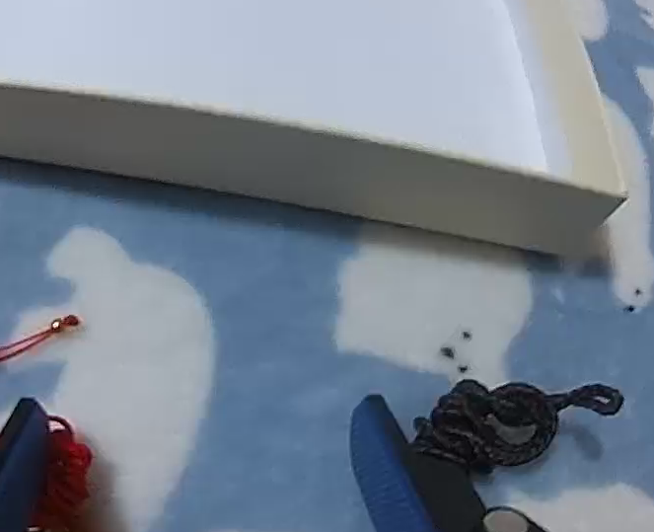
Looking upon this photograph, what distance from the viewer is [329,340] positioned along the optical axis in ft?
0.49

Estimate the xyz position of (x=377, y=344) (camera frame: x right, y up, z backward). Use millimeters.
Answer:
(13, -20, -153)

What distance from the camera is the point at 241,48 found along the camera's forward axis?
188 millimetres

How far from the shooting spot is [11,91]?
122mm

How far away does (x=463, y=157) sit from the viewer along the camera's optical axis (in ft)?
0.46

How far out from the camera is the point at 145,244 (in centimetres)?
15.0

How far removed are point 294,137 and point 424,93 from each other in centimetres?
7.9

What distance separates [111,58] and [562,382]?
0.17 m

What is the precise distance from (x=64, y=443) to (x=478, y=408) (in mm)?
91

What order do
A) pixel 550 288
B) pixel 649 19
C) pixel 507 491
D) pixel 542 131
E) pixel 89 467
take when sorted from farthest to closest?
pixel 649 19, pixel 542 131, pixel 550 288, pixel 507 491, pixel 89 467

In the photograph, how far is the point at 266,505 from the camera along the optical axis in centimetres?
12.9

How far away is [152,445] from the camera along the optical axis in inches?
5.04

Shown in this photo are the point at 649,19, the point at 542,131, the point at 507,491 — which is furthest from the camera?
the point at 649,19

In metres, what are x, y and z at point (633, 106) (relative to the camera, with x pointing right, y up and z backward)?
(0.130, 0.063, -0.223)

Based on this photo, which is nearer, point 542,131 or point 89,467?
point 89,467

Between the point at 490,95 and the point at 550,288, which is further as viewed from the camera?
the point at 490,95

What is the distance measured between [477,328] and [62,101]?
0.12 meters

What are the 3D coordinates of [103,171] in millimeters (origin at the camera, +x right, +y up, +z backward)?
(-59, 25, -151)

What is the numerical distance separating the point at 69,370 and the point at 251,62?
11.2 centimetres

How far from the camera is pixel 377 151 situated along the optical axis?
0.14 metres

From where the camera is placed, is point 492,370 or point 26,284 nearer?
point 26,284

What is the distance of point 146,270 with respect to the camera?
5.78 inches

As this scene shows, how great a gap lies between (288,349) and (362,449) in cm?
4.2
